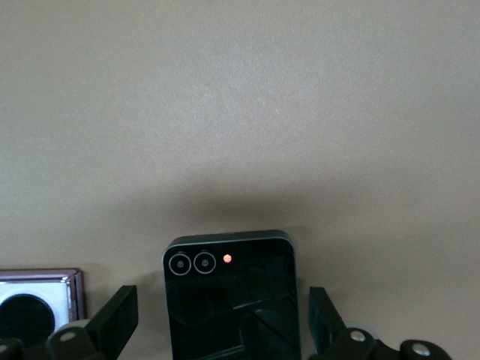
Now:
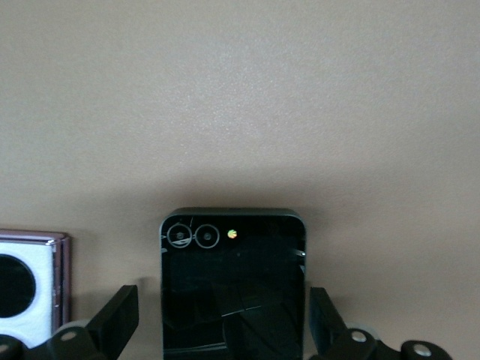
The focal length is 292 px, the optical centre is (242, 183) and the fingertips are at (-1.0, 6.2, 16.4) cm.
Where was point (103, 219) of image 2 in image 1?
[110, 252]
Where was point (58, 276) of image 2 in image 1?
[73, 309]
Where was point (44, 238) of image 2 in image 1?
[59, 276]
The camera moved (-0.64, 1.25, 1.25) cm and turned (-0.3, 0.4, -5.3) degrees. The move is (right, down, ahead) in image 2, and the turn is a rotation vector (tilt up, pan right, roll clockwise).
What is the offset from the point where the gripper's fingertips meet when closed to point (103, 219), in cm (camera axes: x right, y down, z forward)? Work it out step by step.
Match in image 1: (110, 252)
Lens distortion: small
Corrected for the turn = (110, 252) rotated by (0.3, -0.4, 5.3) degrees = (102, 238)
Disparity in y = 238 - 219 = 19 px
Pixels from centre = 238 - 183 = 55 px
Depth = (focal length * move down - pixels from centre * move ahead) / disparity = (292 * 1.25 - 55 * 1.25) / 19 = (365 - 68.75) / 19 = 296.25 / 19 = 15.6 cm
Right of the camera = (x - centre x) * depth / focal length = (103 - 242) * 15.6 / 292 = -7.4 cm
Down from the camera = (y - centre y) * depth / focal length = (219 - 183) * 15.6 / 292 = 1.9 cm
From the fingertips = (right, down, depth) - fingertips = (-7.4, 1.9, 15.6) - (-1.0, 6.2, 16.4) = (-6.4, -4.3, -0.8) cm
Would the fingertips close on that exact spot? no
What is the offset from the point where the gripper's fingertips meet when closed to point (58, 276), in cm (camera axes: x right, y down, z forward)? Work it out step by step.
Match in image 1: (73, 309)
Lens distortion: small
Corrected for the turn = (73, 309) rotated by (0.3, -0.4, 5.3) degrees = (60, 291)
Disparity in y = 291 - 276 = 15 px
Pixels from centre = 291 - 183 = 108 px
Depth = (focal length * move down - pixels from centre * move ahead) / disparity = (292 * 1.25 - 108 * 1.25) / 15 = (365 - 135) / 15 = 230 / 15 = 15.3 cm
Right of the camera: about -9.8 cm
Down from the camera: about 4.9 cm
From the fingertips = (right, down, depth) - fingertips = (-9.8, 4.9, 15.3) - (-1.0, 6.2, 16.4) = (-8.8, -1.3, -1.1) cm
Would the fingertips close on that exact spot? no
